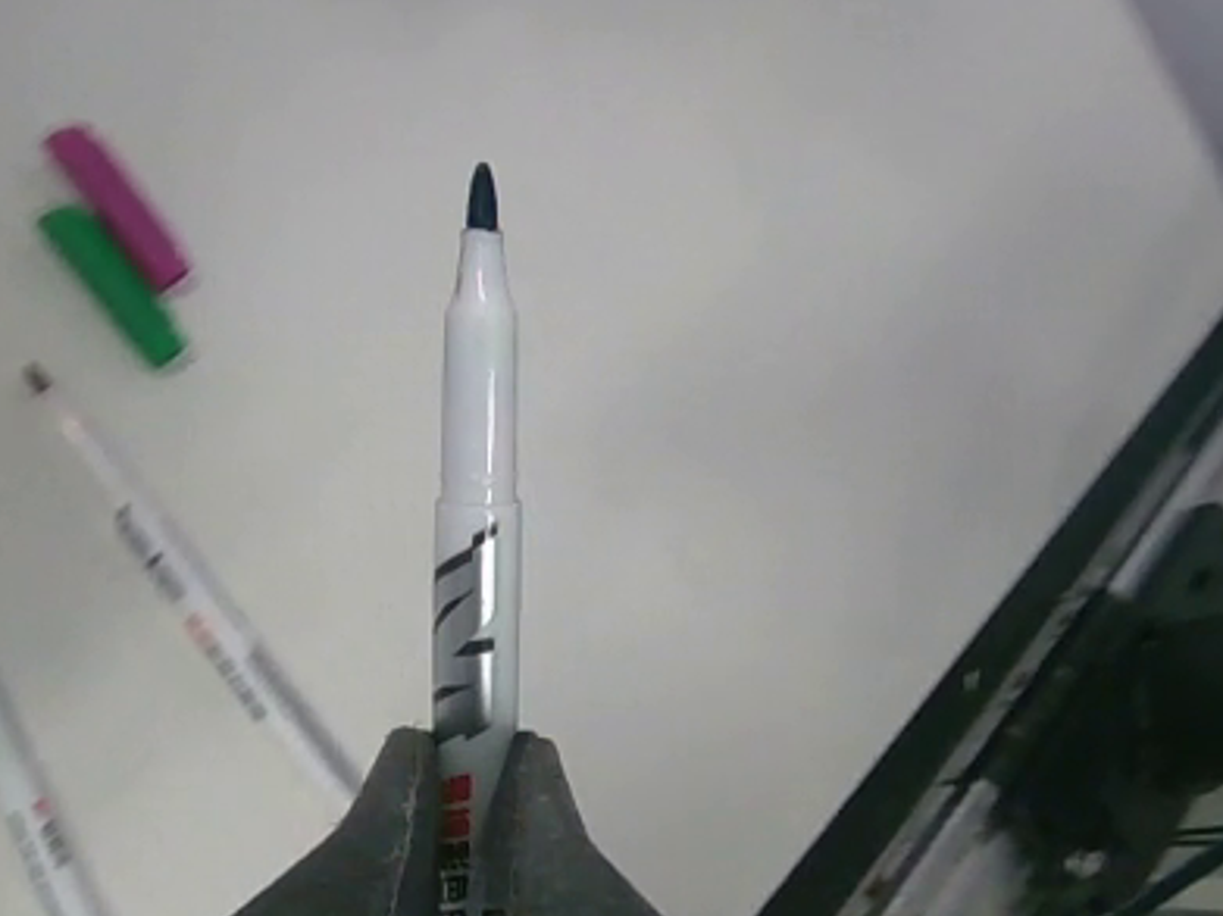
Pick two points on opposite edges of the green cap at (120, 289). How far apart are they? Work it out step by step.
Actual size ≈ 4.4 cm
Edges: (53, 206), (177, 360)
Apparent size = √((177 - 53)² + (360 - 206)²) = 198 px
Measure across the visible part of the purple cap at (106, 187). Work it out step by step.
Actual size ≈ 4.3 cm
Edges: (61, 129), (178, 280)
Apparent size = √((178 - 61)² + (280 - 129)²) = 191 px
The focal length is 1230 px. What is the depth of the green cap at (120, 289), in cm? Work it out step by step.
Depth = focal length · actual size / apparent size = 1230 · 4.4 / 198 = 27.3 cm
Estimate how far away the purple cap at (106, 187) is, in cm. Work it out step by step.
Depth = focal length · actual size / apparent size = 1230 · 4.3 / 191 = 27.7 cm
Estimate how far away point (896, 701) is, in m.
0.411
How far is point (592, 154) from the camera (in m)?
0.379
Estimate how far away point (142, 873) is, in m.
0.277
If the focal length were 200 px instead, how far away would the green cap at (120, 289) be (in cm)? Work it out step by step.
Depth = focal length · actual size / apparent size = 200 · 4.4 / 198 = 4.4 cm
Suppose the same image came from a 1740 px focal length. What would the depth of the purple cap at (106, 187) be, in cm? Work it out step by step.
Depth = focal length · actual size / apparent size = 1740 · 4.3 / 191 = 39.2 cm
